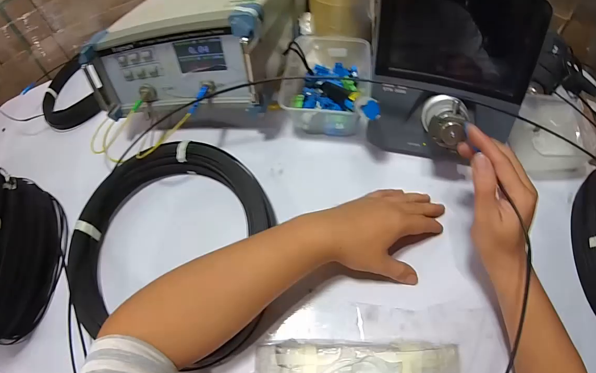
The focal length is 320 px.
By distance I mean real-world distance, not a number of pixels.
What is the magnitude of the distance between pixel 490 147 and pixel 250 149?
328 millimetres

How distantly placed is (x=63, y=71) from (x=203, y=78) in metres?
0.530

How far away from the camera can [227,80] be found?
41.9 centimetres

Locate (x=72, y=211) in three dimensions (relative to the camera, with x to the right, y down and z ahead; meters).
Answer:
(-0.396, 0.026, 0.464)

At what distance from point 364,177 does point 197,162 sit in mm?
231

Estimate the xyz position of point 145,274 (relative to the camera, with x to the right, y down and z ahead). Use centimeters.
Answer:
(-21.5, 11.6, 40.2)

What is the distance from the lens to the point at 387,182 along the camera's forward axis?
1.407ft

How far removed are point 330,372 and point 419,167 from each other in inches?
11.90

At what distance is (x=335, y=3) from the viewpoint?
440 millimetres

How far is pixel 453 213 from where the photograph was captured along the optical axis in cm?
39.7

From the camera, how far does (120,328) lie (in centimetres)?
24.8

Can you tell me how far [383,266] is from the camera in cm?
32.8

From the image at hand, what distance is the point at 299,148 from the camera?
470 millimetres

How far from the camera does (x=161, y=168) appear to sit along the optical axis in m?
0.435

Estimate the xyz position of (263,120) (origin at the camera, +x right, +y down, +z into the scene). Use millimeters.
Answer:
(-55, -105, 499)

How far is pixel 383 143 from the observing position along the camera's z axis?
0.447 metres

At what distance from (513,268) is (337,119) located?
0.300m
